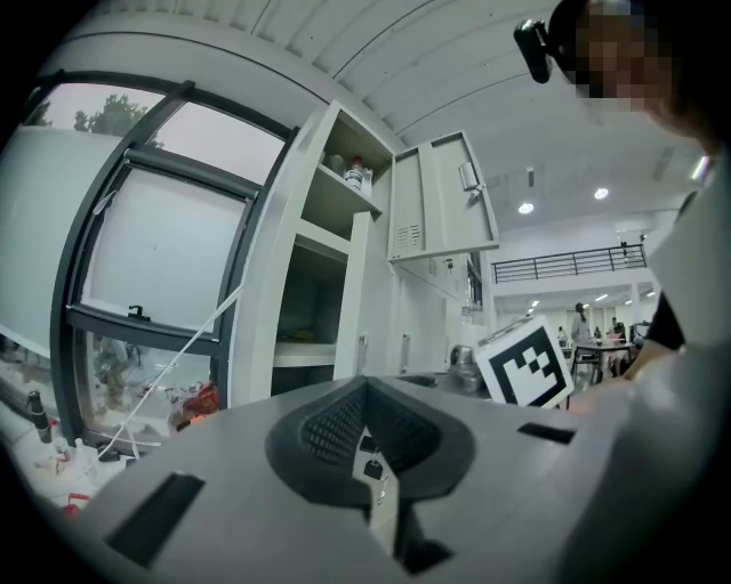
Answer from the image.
The z-distance from the camera to pixel <282, 164> is 89 cm.
The z-distance from the camera to pixel <440, 286> is 65 cm.
The z-distance from the camera to pixel <520, 268> is 467 cm.
The z-distance from the camera to pixel <380, 152> is 51 cm.
The z-distance from the camera to pixel <386, 250> is 46 cm.
The z-distance from the camera to pixel <364, 185> is 56 cm.
The z-distance from the camera to pixel <501, 259> is 512 cm.
